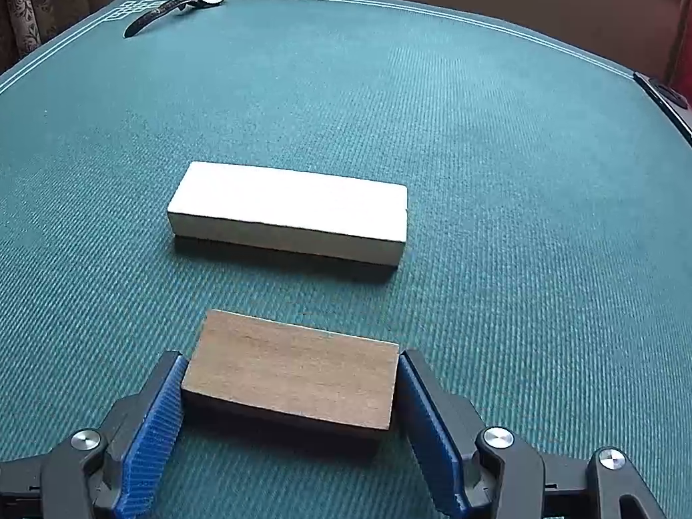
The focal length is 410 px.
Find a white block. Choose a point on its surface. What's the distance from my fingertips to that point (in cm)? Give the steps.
Where the fingertips would meet: pixel (297, 364), depth ~ 12.9 cm
White block: pixel (286, 210), depth ~ 15.1 cm
Ahead = object depth - fingertip depth = 15.1 - 12.9 = 2.2 cm
Right of the fingertips ~ -0.4 cm
Down from the fingertips ~ -5.1 cm
Straight-line distance = sqrt(ahead**2 + right**2 + down**2) = sqrt(2.2**2 + (-0.4)**2 + (-5.1)**2) = 5.6 cm
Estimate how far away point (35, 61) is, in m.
0.33
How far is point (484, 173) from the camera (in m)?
0.19
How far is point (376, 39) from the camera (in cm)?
29.9
